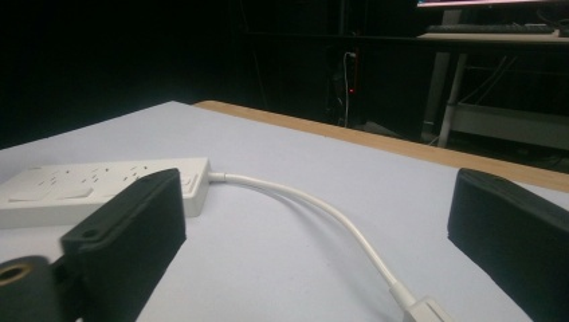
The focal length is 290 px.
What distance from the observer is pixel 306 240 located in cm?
25.9

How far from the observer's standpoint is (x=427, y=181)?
342 millimetres

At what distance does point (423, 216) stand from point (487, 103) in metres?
2.054

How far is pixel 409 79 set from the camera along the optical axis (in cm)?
201.0

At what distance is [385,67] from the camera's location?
2.120 meters

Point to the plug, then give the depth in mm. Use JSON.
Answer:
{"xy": [426, 309], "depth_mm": 153}

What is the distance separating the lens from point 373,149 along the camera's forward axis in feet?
1.379

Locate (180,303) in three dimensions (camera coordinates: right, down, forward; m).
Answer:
(-0.073, 0.101, 0.204)

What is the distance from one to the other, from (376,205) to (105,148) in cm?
40.3

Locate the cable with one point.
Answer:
(322,207)

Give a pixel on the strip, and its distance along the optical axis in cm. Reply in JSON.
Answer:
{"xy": [101, 187], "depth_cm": 30.3}

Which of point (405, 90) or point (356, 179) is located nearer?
point (356, 179)

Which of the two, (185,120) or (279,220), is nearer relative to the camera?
(279,220)

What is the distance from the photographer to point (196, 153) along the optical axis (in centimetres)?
42.3

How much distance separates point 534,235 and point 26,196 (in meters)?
0.387

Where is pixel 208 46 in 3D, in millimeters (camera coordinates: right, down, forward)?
(-355, -540, 1371)

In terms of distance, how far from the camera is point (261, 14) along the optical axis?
1.541 meters

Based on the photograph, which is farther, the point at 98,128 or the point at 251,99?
the point at 251,99

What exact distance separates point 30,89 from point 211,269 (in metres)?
0.895

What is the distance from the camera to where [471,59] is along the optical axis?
1.876m
